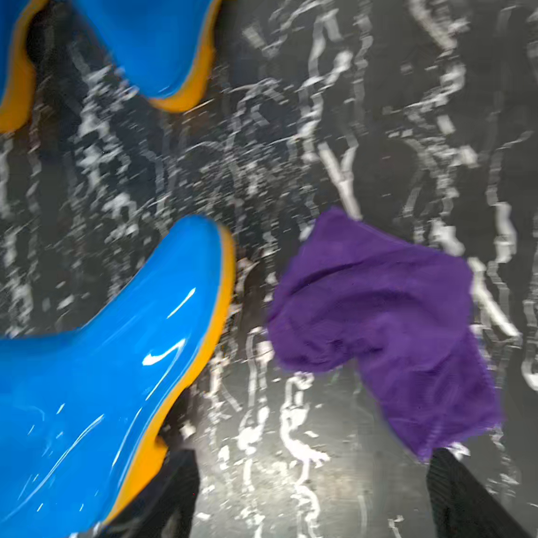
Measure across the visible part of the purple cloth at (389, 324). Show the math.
Actual size ≈ 21.0 cm
Endpoints: (293, 259), (496, 396)
Size in the image = √((496 − 293)² + (396 − 259)²) = 245 px
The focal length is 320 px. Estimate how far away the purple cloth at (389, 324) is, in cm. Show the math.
Distance from the camera = focal length × actual size / size in the image = 320 × 21.0 / 245 = 27.4 cm
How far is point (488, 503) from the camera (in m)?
0.069
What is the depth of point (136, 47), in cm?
25.2
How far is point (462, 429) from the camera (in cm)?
27.0
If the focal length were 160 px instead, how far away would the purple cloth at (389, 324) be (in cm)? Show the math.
Distance from the camera = focal length × actual size / size in the image = 160 × 21.0 / 245 = 13.7 cm
